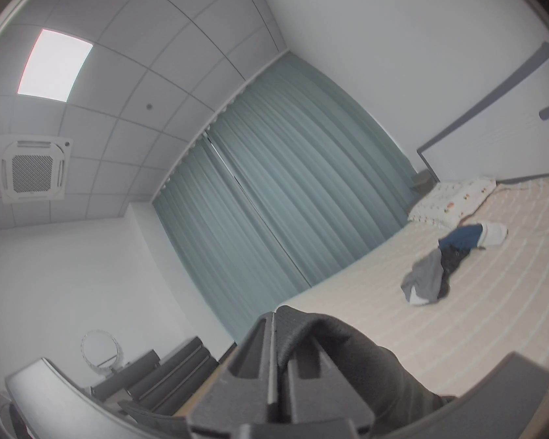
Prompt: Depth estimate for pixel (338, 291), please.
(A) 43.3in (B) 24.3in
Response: A

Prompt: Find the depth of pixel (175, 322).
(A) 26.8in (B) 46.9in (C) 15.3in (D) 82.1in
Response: D

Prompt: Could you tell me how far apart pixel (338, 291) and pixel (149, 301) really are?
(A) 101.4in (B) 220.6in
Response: A

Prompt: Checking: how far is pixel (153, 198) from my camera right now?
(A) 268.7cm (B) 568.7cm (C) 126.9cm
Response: A

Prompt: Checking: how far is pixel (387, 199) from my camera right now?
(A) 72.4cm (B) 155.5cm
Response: B

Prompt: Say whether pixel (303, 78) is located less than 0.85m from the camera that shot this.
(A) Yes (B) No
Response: B

